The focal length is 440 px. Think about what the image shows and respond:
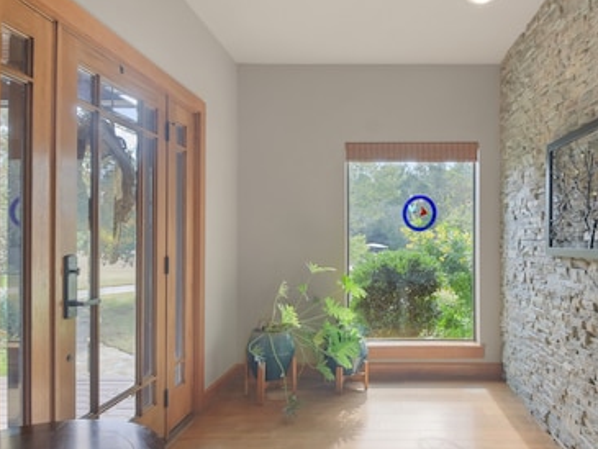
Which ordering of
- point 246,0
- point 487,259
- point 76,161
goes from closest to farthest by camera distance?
point 76,161 → point 246,0 → point 487,259

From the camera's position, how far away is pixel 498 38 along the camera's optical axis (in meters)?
3.18

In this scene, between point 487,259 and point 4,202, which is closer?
point 4,202

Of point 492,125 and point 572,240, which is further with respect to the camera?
point 492,125

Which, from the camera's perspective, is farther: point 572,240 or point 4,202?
point 572,240

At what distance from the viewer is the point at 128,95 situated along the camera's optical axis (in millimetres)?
2555

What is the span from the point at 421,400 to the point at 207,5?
3115 millimetres

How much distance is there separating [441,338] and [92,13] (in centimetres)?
328

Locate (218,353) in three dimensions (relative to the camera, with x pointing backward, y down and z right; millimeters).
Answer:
(-3595, 1008, -586)

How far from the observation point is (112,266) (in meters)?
2.37

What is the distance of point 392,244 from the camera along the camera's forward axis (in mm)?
3866

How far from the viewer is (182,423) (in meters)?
3.02

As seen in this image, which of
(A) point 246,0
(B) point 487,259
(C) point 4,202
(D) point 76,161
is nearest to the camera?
(C) point 4,202

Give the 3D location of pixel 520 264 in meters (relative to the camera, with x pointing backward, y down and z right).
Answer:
(-3.06, 0.30, 1.65)

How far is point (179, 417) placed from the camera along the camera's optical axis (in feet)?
9.79

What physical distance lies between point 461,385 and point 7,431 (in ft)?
10.2

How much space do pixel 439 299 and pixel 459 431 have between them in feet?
4.41

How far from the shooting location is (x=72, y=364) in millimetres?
2066

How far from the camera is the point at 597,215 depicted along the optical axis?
1.91m

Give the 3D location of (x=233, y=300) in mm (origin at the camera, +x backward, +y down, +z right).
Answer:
(-3927, 657, -517)

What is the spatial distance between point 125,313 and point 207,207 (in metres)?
1.12

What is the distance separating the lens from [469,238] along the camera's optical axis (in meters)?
3.72

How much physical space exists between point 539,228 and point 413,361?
1.63 m
